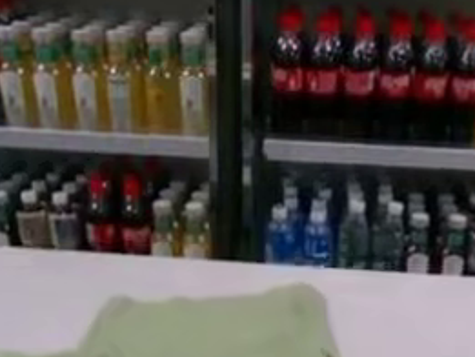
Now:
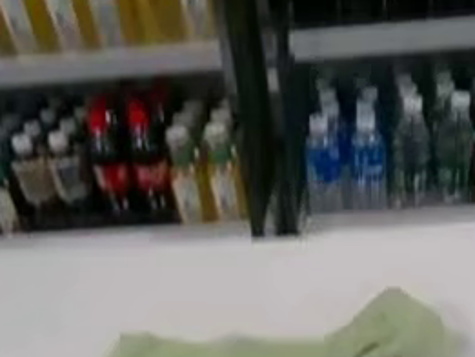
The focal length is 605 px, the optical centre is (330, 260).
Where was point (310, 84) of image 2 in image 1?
[277, 182]
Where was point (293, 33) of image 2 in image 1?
[268, 140]
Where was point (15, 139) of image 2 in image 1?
[23, 193]
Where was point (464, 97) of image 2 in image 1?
[399, 206]
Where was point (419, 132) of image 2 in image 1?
[361, 229]
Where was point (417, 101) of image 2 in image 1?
[361, 204]
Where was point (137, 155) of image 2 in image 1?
[125, 219]
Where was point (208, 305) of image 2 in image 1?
[187, 289]
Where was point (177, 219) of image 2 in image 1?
hidden
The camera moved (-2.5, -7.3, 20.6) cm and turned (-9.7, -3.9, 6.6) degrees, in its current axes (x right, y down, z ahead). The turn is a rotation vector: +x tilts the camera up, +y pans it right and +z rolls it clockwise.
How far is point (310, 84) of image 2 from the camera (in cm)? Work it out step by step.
Match in image 1: (277, 182)
Lens distortion: small
Corrected for the turn = (277, 182) rotated by (9.7, 3.9, -6.6) degrees = (302, 80)
Parallax in x = 302 - 310 = -8 px, too small to triangulate
Depth ~ 117.2 cm
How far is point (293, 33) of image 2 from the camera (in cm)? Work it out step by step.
Match in image 1: (268, 140)
Lens distortion: small
Corrected for the turn = (268, 140) rotated by (9.7, 3.9, -6.6) degrees = (287, 36)
Parallax in x = 287 - 293 = -6 px, too small to triangulate
Depth ~ 94.4 cm
